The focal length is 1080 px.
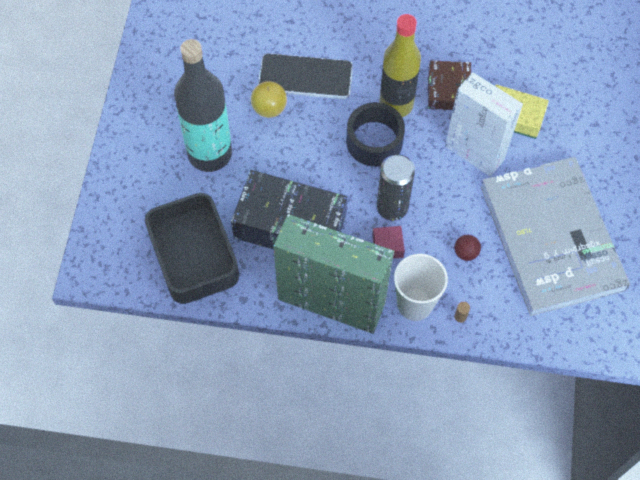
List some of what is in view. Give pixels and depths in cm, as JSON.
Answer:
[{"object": "block", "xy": [390, 239], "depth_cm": 171.0}, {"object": "tray", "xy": [192, 248], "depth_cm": 173.0}]

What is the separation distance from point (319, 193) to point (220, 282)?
210 millimetres

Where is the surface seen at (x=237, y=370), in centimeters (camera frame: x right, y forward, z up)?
(-20.2, 263.4, -31.9)

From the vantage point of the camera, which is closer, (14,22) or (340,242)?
(340,242)

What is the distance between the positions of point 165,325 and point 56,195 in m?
0.476

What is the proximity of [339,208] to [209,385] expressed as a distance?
1054 millimetres

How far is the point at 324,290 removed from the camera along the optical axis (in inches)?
62.44

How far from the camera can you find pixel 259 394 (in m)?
2.609

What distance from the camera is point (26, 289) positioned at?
2721 millimetres

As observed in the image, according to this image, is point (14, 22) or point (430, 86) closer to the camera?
point (430, 86)

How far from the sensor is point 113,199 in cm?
176.9

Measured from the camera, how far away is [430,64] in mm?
1849

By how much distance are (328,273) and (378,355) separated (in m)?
1.161

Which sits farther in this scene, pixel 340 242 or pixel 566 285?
pixel 566 285

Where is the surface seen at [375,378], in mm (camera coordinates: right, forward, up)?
(135, 2628, -338)

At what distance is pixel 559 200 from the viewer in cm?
174.3

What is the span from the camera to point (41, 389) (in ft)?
8.569

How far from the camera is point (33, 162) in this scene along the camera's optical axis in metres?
2.874
